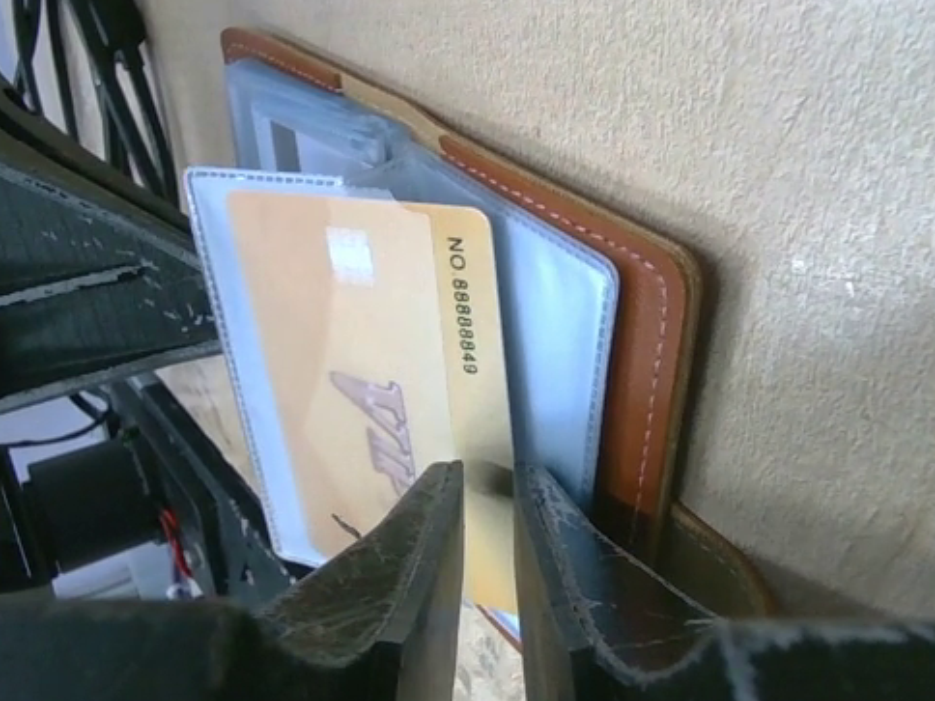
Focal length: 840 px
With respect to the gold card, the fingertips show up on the right side of the frame.
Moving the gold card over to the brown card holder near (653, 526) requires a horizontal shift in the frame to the right.
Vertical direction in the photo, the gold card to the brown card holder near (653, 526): down.
